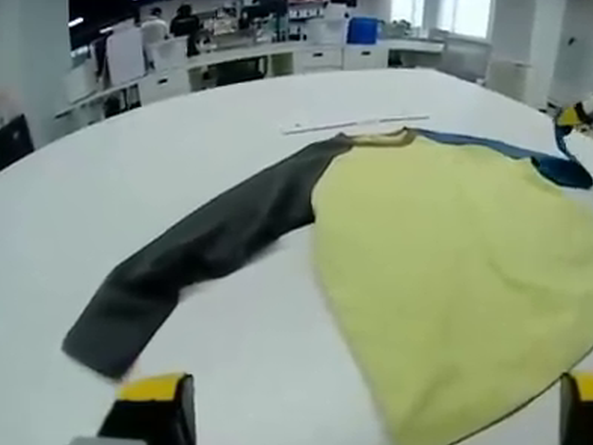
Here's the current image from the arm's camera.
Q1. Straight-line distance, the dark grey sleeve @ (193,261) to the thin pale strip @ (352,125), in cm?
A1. approximately 39.9cm

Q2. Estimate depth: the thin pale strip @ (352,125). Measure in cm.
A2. approximately 56.0cm

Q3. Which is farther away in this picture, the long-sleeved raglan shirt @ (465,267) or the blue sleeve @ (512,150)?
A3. the blue sleeve

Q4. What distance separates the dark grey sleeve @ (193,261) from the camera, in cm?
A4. approximately 28.1cm

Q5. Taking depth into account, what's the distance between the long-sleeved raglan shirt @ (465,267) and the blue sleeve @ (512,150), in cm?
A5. approximately 33.7cm

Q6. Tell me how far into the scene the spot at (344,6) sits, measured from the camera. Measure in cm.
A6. approximately 220.9cm

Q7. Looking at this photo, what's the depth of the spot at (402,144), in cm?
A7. approximately 46.2cm

